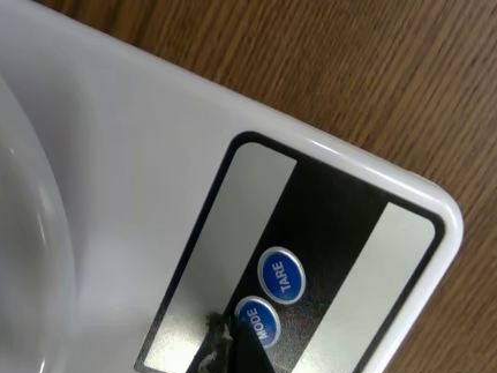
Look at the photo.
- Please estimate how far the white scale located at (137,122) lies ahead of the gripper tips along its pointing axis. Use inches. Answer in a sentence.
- The along-axis distance from the fingertips to the white scale located at (137,122) works out to 0.5 inches.
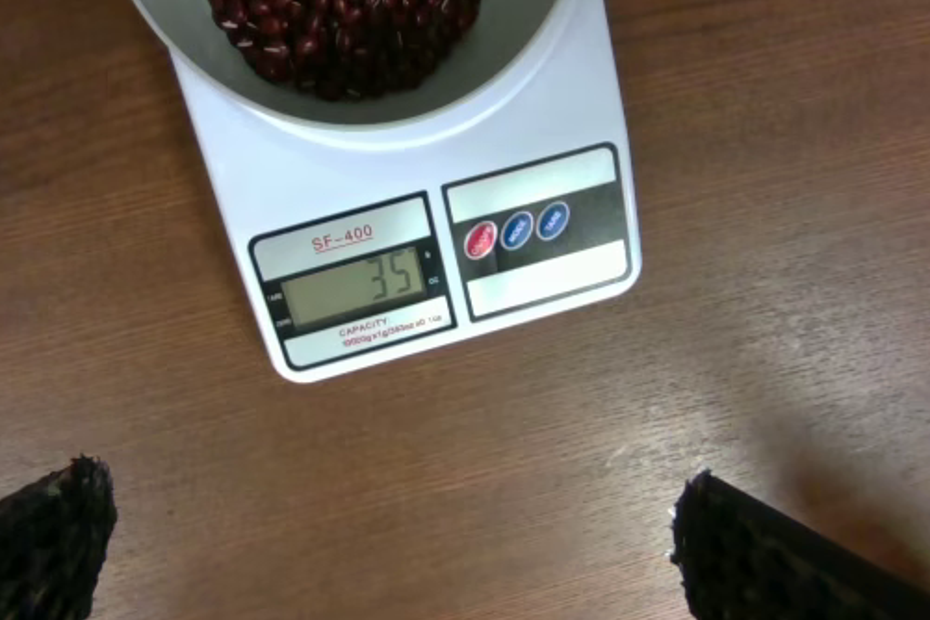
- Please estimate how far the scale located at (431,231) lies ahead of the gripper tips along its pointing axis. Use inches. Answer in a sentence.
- The along-axis distance from the fingertips to the scale located at (431,231) works out to 5.6 inches.
